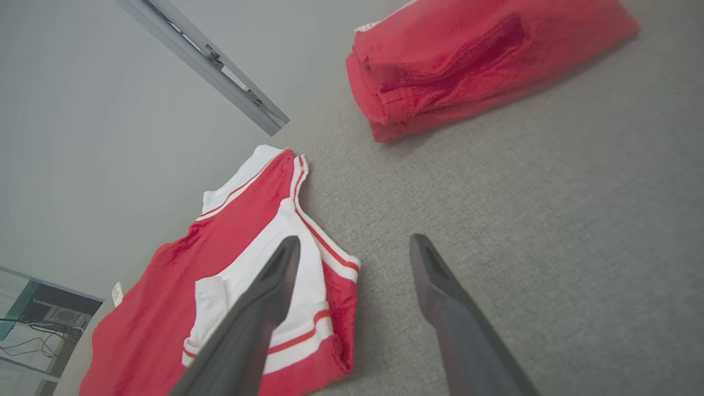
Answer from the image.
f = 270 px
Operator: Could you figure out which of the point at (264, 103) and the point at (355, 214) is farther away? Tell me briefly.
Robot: The point at (264, 103) is the more distant one.
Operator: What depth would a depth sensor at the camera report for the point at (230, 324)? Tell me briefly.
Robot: Looks like 6.7cm.
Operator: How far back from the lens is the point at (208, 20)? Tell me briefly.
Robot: 54.6cm, roughly.
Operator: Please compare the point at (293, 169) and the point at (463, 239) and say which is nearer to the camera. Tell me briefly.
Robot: The point at (463, 239), it seems.
